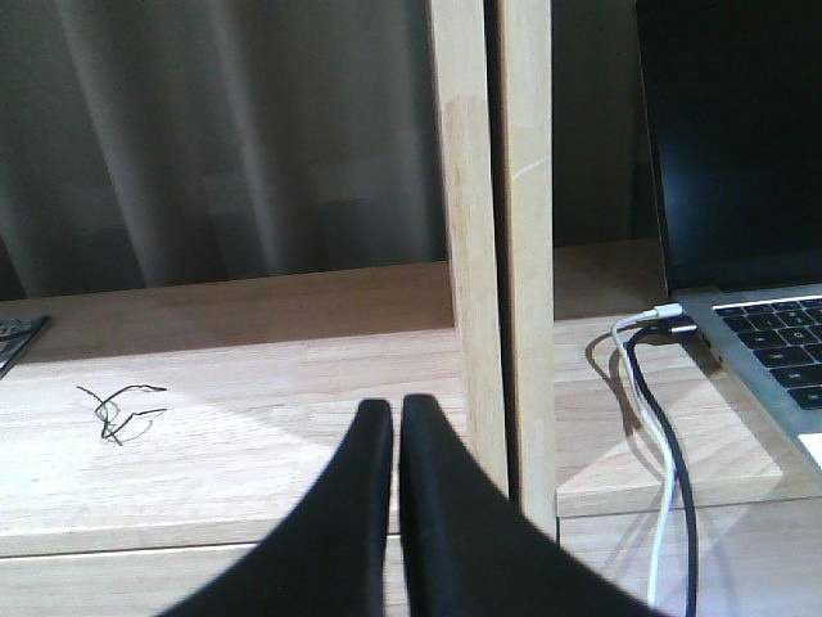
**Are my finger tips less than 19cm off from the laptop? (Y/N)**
N.

